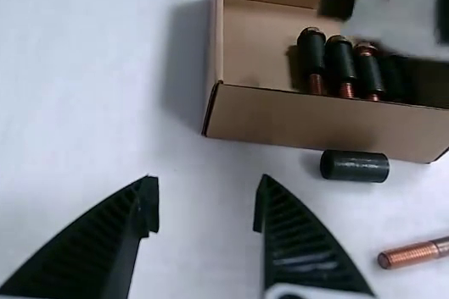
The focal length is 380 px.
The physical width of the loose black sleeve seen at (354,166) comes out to 18 mm.
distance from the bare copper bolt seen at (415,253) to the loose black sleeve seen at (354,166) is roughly 55 mm
